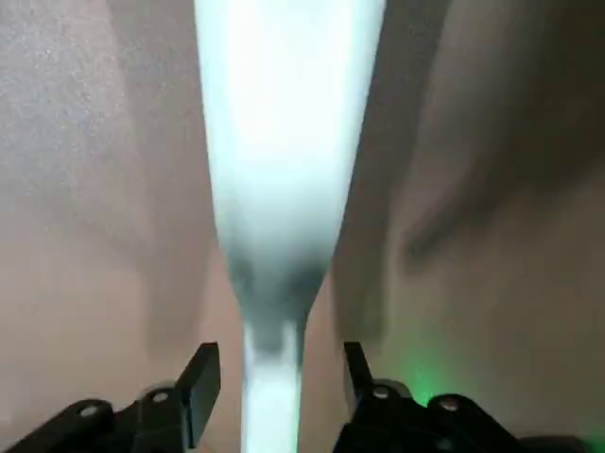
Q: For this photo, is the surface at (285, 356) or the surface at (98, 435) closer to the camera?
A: the surface at (98, 435)
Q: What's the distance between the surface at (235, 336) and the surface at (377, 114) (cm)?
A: 15.5 cm
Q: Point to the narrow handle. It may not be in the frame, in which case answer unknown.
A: (271, 377)
